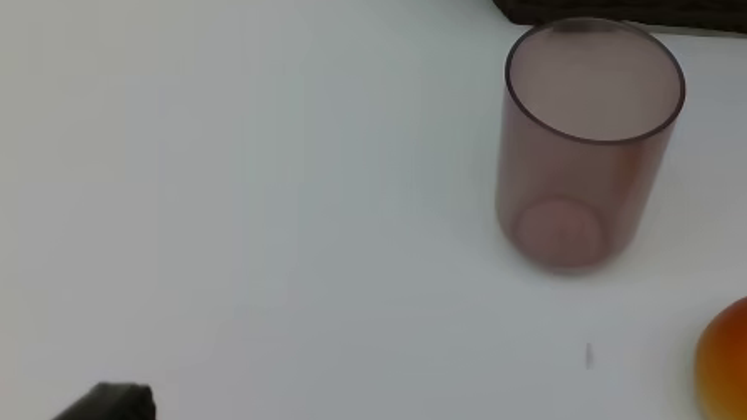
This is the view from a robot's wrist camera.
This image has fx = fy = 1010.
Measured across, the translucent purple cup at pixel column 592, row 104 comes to 6 cm.
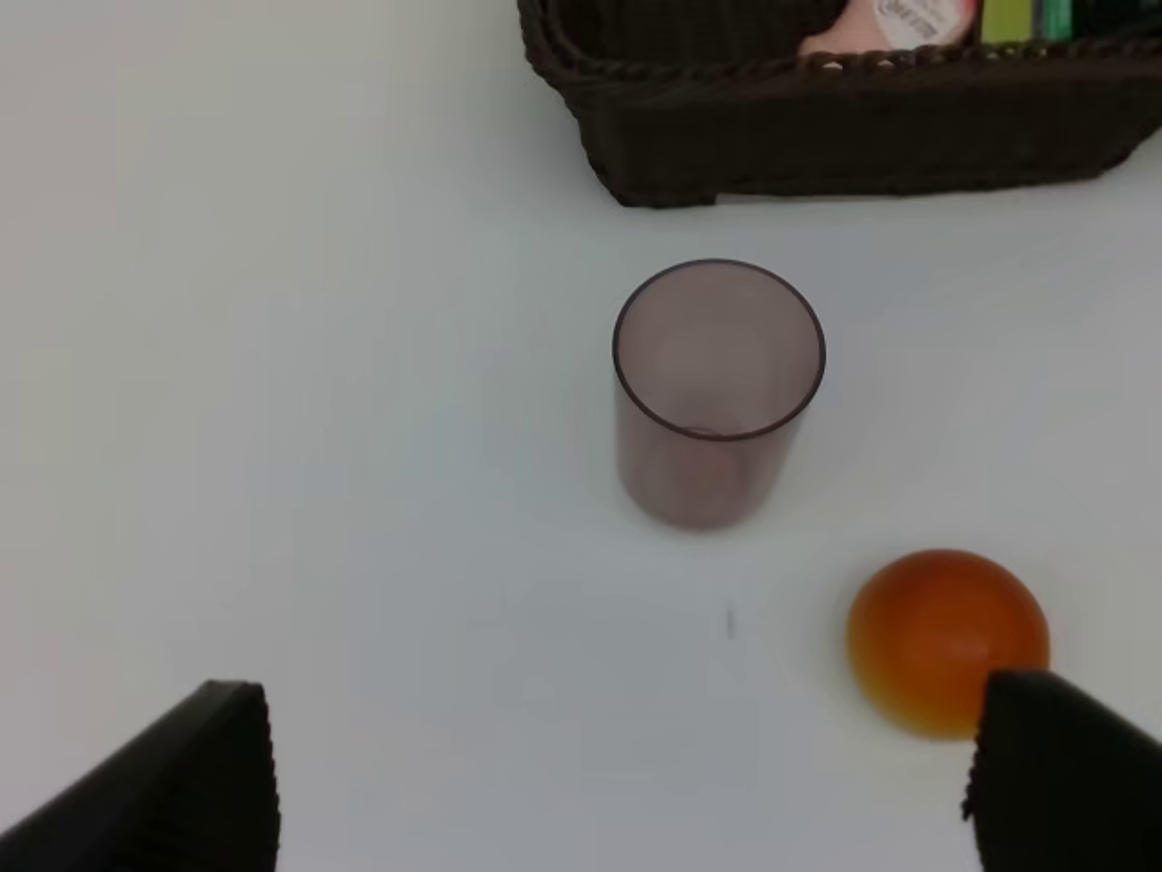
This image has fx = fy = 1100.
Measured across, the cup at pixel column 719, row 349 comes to 7 cm.
